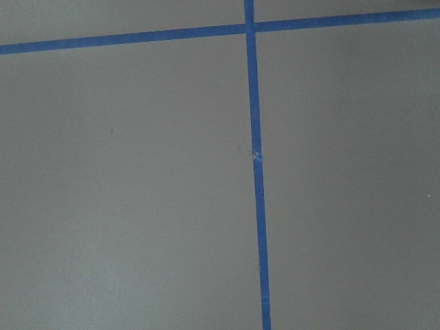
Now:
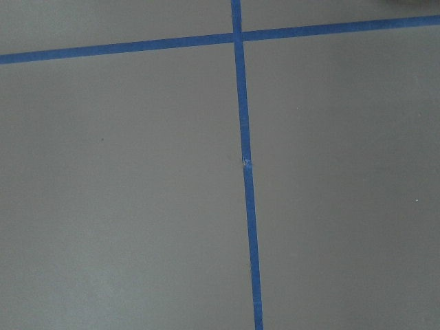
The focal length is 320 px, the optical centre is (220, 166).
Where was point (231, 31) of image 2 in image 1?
[243, 21]
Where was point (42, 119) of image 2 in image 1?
[51, 110]
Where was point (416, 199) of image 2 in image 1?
[429, 195]
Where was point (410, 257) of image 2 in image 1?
[420, 253]
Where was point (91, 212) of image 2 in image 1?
[100, 204]
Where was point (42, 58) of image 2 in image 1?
[52, 48]
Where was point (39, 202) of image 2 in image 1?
[48, 193]
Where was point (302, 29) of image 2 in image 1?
[315, 20]
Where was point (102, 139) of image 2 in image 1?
[112, 130]
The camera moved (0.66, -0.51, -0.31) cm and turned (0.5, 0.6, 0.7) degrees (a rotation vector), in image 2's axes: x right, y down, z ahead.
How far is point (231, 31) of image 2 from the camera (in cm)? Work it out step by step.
In image 1: (243, 21)
Lens distortion: small
Without the rotation = (243, 21) rotated by (-0.5, -0.6, -0.7) degrees = (238, 24)
Disparity in x = 238 - 231 = 7 px, too small to triangulate
Depth ~ 33.9 cm
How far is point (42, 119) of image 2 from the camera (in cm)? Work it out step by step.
In image 1: (51, 110)
Lens distortion: small
Without the rotation = (51, 110) rotated by (-0.5, -0.6, -0.7) degrees = (46, 115)
Disparity in x = 46 - 42 = 4 px, too small to triangulate
Depth ~ 35.7 cm
